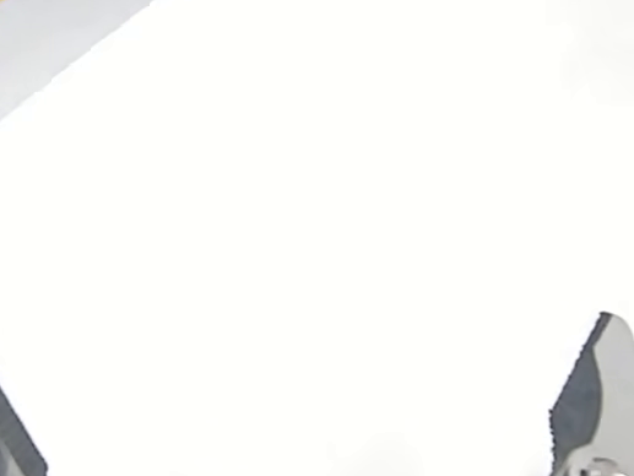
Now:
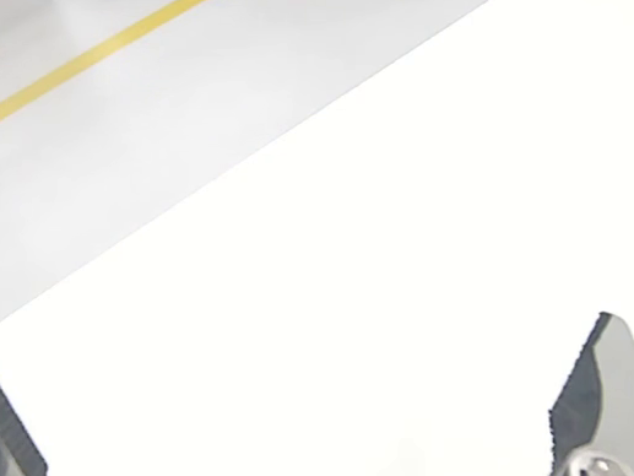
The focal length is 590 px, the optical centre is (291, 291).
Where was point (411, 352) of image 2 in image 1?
[61, 412]
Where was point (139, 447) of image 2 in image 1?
out of view
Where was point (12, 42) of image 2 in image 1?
out of view
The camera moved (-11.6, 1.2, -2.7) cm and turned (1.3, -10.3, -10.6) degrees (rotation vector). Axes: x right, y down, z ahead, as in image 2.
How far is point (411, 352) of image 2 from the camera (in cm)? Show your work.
Same point in image 1: (61, 412)
Lens distortion: small
Corrected for the turn = (61, 412) rotated by (-1.3, 10.3, 10.6) degrees = (157, 386)
Parallax in x = 157 − 411 = -254 px
Pixels from centre = 157 − 291 = -134 px
Depth = (focal length × move right − pixels from centre × move ahead) ÷ parallax = (590 × (-11.6) − (-134) × (-2.7)) ÷ (-254) = (-6844 − 361.8) ÷ (-254) = -7205.8 ÷ (-254) = 28.4 cm
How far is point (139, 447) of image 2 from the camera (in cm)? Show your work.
Same point in image 1: out of view, so can't triangulate
Depth ≈ 27.5 cm
